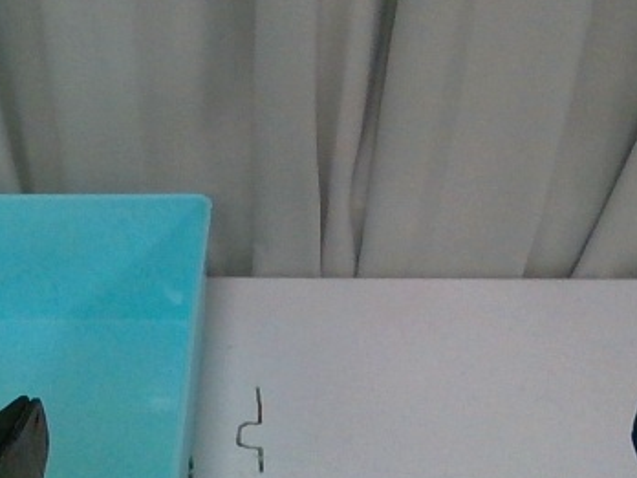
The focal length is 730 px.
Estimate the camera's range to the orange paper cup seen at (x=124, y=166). can't see any orange paper cup
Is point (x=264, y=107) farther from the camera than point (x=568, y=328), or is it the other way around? point (x=568, y=328)
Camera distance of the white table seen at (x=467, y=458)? 17.3 inches
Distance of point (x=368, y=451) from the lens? 17.3 inches
